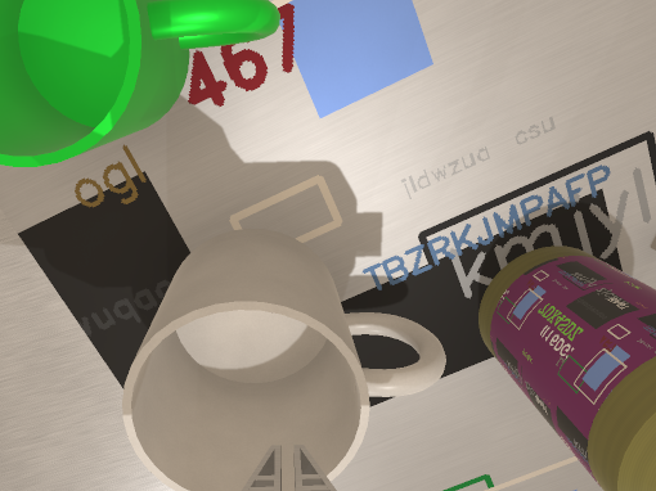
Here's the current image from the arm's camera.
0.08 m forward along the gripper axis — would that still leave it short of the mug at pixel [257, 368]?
Yep.
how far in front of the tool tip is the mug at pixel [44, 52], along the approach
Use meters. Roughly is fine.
~0.11 m.
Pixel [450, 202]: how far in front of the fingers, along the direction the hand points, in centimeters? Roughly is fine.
~12 cm.
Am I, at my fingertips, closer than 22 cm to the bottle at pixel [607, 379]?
Yep.
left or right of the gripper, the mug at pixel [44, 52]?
Left.
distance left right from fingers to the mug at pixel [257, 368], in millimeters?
Left 13 mm.
